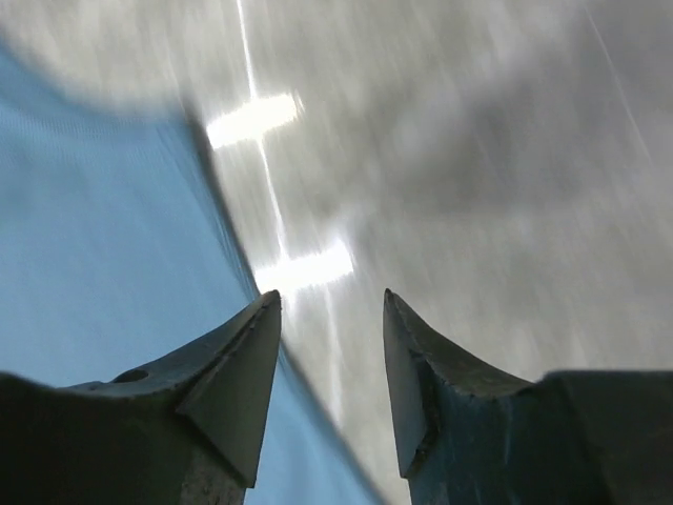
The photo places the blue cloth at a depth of 20.1 centimetres.
